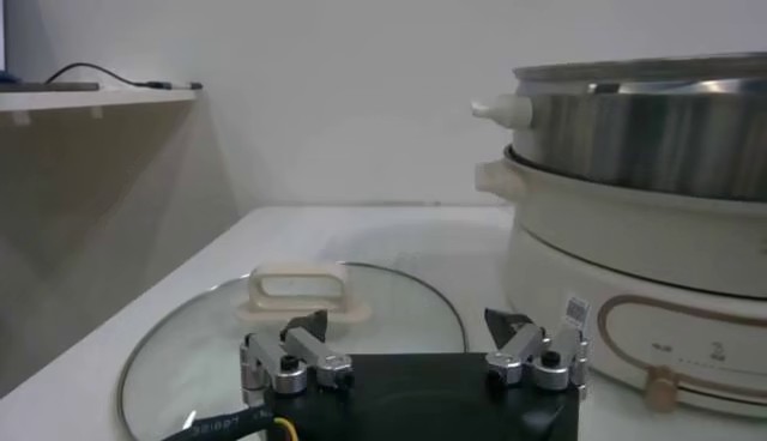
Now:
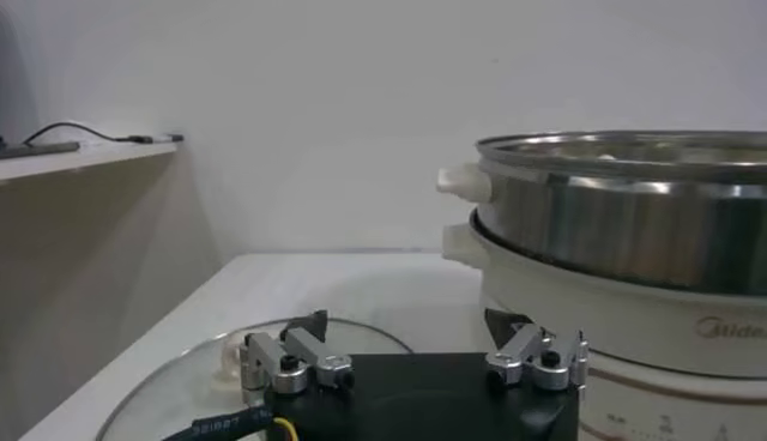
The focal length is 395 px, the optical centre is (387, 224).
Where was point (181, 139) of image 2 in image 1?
[200, 87]
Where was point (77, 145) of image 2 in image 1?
[96, 86]
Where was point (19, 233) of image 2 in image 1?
[45, 183]
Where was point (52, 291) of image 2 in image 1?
[78, 242]
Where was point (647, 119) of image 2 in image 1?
hidden
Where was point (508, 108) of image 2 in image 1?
[540, 52]
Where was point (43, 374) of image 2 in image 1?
[74, 322]
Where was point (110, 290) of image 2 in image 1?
[134, 241]
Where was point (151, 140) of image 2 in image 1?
[170, 86]
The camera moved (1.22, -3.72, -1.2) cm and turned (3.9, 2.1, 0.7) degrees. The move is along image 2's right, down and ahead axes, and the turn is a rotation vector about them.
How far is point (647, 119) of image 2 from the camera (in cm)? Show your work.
Same point in image 1: hidden, so can't triangulate
Depth ≈ 63.1 cm
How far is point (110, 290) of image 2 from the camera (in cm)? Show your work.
Same point in image 1: (134, 241)
Lens distortion: small
Without the rotation = (134, 241) rotated by (-3.9, -2.1, -0.7) degrees = (112, 272)
Parallax in y = 272 - 290 = -18 px
Pixels from centre = 272 - 224 = 48 px
Depth = (focal length × move down - pixels from centre × move ahead) / parallax = (395 × (-3.72) - 48 × (-1.2)) / (-18) = (-1469.4 - (-57.6)) / (-18) = -1411.8 / (-18) = 78.4 cm
